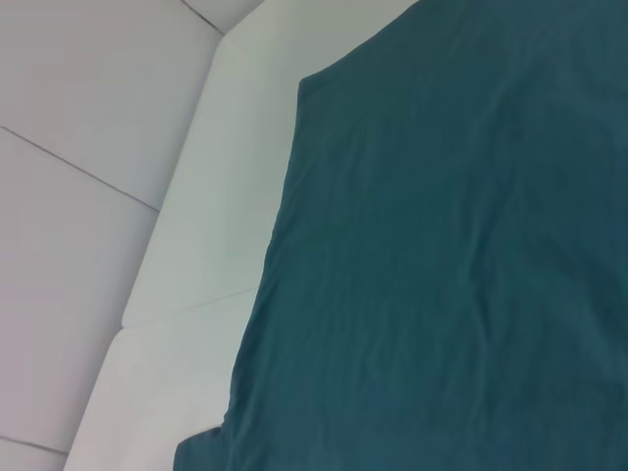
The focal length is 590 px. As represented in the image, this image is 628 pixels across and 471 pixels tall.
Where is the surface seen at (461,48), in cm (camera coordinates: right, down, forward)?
(12.9, -17.3, 54.6)

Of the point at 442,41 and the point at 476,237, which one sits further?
the point at 442,41

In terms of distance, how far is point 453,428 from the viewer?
36.5 centimetres

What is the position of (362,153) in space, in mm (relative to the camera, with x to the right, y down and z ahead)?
(42, -84, 589)

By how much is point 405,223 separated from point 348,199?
94mm

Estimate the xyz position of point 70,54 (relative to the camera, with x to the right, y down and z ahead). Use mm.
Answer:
(-387, -284, 929)

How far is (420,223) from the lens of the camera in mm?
475

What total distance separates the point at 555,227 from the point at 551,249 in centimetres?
1.6

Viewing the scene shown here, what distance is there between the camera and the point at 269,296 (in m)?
0.589

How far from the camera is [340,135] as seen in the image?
63.8 centimetres

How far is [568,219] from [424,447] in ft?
0.554

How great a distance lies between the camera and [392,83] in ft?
1.995

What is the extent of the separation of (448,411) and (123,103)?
799 millimetres

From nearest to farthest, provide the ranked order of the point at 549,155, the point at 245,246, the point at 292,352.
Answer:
1. the point at 549,155
2. the point at 292,352
3. the point at 245,246

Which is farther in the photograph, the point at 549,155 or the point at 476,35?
the point at 476,35

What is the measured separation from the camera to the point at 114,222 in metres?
0.933

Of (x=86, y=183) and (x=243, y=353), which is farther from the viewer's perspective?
(x=86, y=183)

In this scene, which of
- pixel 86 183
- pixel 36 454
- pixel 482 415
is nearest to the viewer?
pixel 482 415

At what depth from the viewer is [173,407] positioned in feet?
2.100

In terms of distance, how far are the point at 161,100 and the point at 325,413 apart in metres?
0.741

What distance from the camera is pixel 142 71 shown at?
1016 millimetres

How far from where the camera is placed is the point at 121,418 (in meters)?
0.724

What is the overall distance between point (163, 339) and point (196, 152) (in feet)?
1.156
